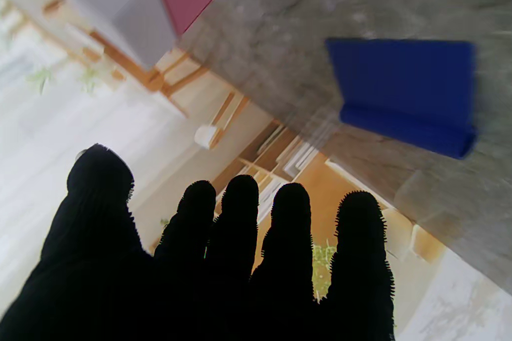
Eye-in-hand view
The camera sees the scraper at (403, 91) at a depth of 22.0 centimeters.
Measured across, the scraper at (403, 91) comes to 10.8 centimeters.
